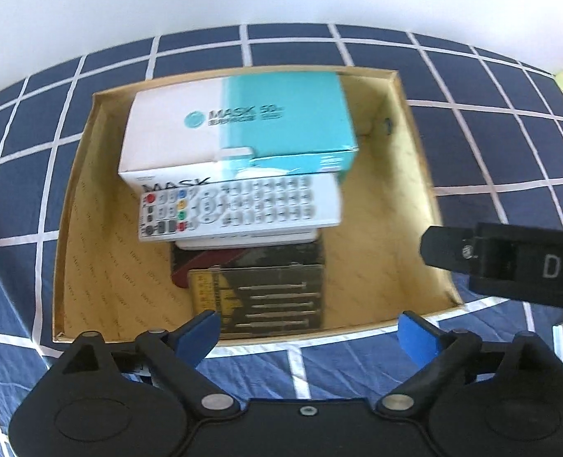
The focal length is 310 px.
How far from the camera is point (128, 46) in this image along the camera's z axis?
0.427 metres

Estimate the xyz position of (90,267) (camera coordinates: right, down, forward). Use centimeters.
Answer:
(-18.2, 3.4, 25.1)

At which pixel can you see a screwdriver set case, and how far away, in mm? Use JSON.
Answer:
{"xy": [258, 297], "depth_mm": 281}

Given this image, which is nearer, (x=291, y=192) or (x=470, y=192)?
(x=291, y=192)

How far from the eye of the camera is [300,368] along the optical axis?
28.5cm

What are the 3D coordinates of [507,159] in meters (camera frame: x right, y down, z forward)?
(0.350, -0.115, 0.380)

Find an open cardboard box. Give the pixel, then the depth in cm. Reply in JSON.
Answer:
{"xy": [415, 166], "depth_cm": 24.6}

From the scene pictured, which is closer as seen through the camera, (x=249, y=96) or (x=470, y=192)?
(x=249, y=96)

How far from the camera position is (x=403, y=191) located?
0.284 m

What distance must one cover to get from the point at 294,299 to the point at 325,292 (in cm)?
3.8

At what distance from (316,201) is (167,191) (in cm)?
12.8

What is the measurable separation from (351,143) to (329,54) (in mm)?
276

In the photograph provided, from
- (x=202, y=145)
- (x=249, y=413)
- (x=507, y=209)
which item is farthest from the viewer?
(x=507, y=209)

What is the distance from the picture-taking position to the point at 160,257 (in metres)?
0.308

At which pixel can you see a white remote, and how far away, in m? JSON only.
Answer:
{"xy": [238, 208], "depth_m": 0.251}

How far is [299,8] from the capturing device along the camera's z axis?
42.4 centimetres

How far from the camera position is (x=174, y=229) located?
0.805ft

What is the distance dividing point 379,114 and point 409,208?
12.0 cm

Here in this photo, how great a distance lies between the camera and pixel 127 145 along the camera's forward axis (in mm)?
238

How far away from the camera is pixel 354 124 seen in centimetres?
34.1
